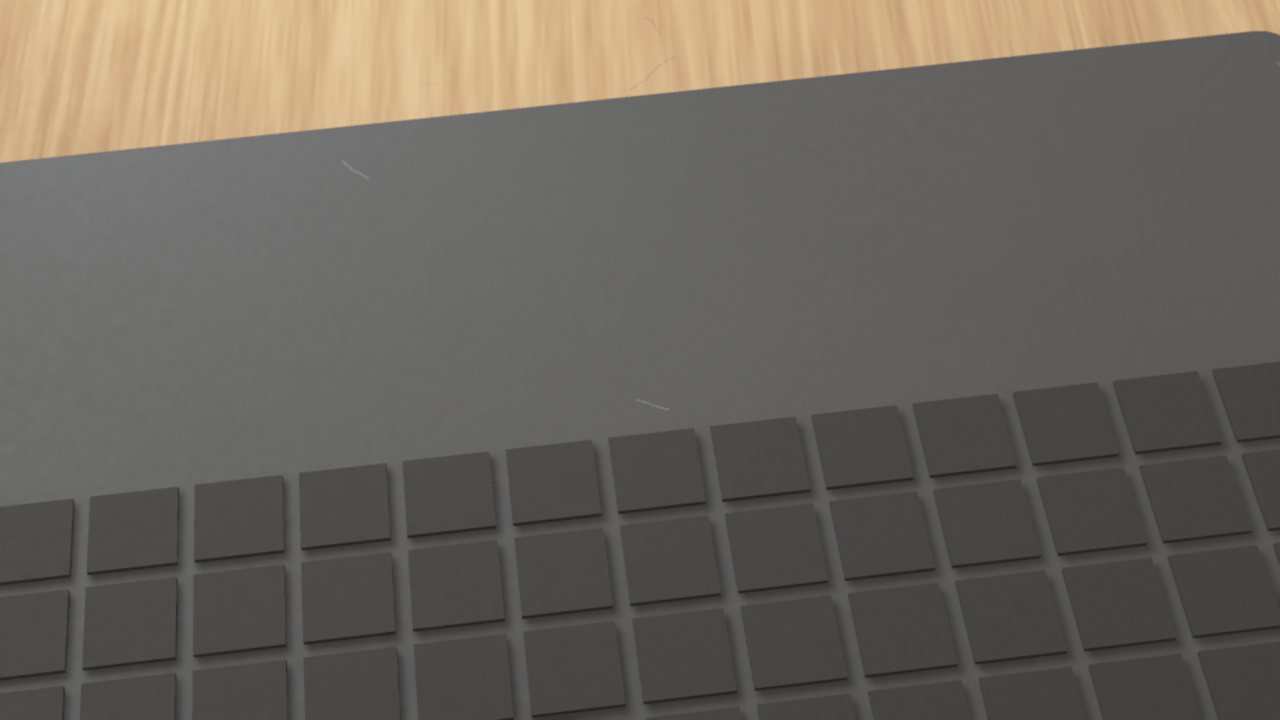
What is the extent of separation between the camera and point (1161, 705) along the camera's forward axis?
0.341 metres

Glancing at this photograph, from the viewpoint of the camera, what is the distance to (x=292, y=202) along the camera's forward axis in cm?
41.2

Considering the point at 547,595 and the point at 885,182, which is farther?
the point at 885,182

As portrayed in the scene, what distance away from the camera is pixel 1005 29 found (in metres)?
0.452

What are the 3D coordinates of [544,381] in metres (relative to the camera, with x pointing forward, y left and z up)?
(0.384, 0.018, -0.004)

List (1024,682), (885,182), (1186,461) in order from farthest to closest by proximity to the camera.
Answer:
(885,182)
(1186,461)
(1024,682)

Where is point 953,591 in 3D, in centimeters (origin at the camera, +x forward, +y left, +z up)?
(35.6, -5.5, -4.0)

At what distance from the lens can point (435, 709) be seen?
0.344 m

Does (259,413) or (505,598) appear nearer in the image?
(505,598)

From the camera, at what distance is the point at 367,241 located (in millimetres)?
405

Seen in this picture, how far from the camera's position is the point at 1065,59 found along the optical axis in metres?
0.429

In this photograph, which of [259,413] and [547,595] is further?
[259,413]

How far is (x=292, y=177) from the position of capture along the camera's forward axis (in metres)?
0.415

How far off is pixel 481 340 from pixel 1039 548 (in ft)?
0.367

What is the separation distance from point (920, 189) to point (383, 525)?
12.9 centimetres

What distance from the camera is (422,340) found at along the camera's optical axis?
0.390 meters

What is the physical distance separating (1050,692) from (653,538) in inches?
2.90

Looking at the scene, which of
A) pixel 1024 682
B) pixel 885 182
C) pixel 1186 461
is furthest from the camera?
pixel 885 182

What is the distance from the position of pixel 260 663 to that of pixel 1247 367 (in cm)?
18.9

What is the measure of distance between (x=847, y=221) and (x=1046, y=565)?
85 millimetres

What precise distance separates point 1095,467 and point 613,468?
0.288 feet

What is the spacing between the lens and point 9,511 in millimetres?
369

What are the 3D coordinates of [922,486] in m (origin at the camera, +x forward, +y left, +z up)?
(0.368, -0.051, -0.023)
